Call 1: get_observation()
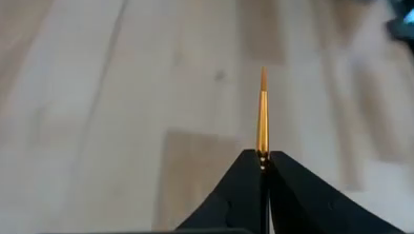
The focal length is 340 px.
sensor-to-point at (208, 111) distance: 22.6 centimetres
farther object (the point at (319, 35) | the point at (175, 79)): The point at (319, 35)
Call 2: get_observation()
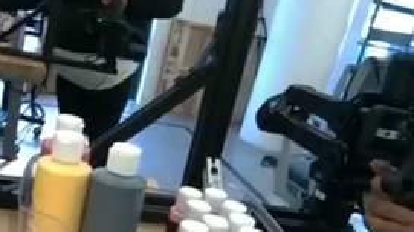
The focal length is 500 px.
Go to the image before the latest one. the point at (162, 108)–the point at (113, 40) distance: 6.3 centimetres
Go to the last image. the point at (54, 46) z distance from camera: 205.3 centimetres
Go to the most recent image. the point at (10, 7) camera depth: 199.0 centimetres
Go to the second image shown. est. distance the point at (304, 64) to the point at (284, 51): 20.0 centimetres
